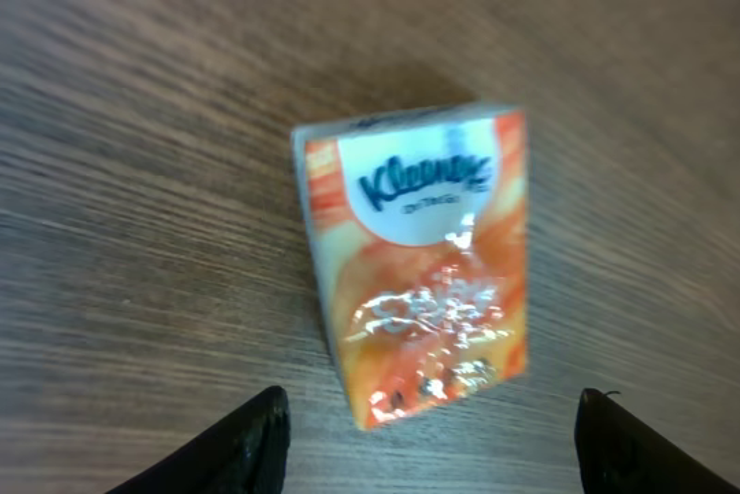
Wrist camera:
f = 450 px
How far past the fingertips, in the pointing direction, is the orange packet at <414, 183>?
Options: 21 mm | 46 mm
21 mm
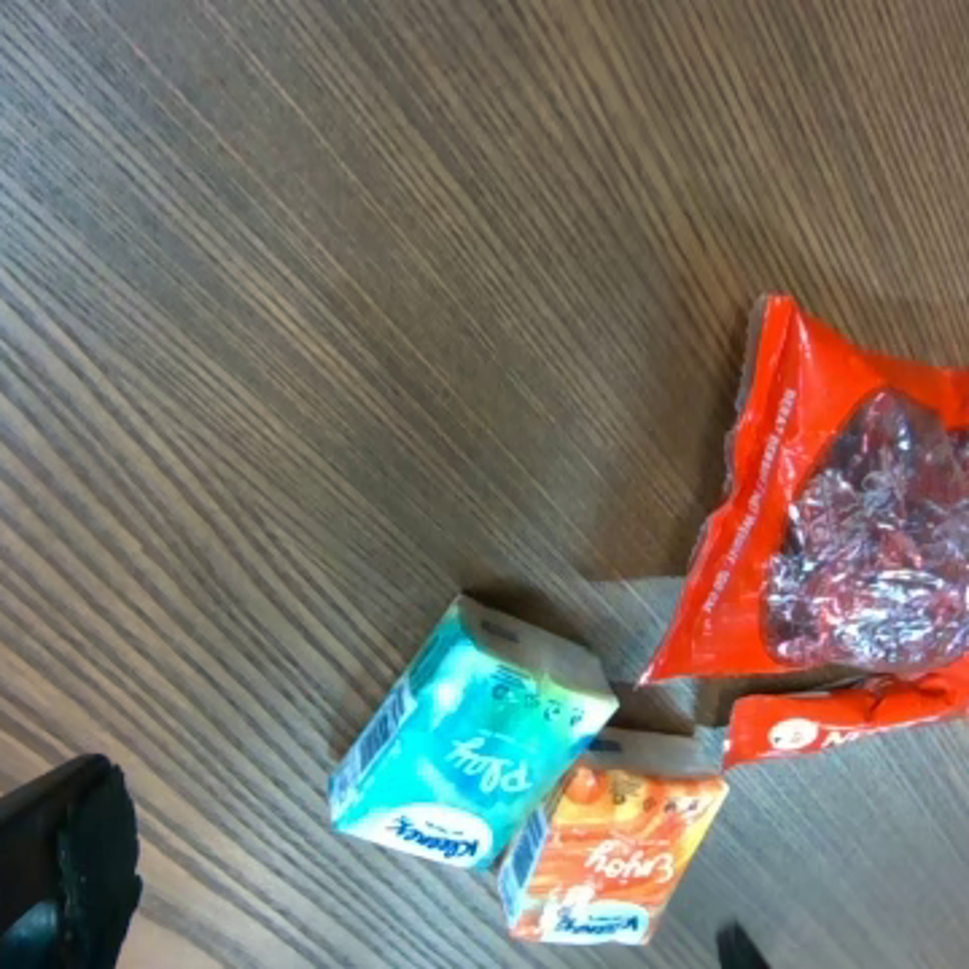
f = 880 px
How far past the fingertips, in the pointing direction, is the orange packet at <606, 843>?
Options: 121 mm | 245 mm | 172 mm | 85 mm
121 mm
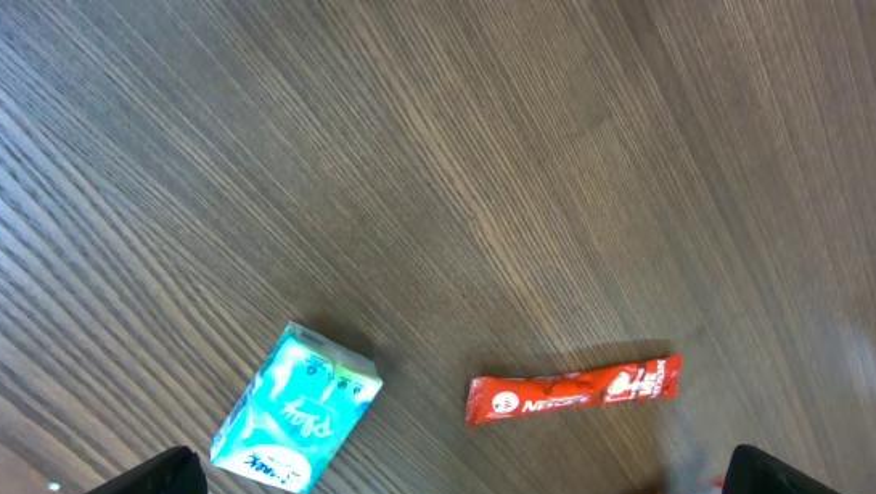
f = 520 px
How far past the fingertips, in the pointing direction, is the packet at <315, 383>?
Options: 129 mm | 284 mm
129 mm
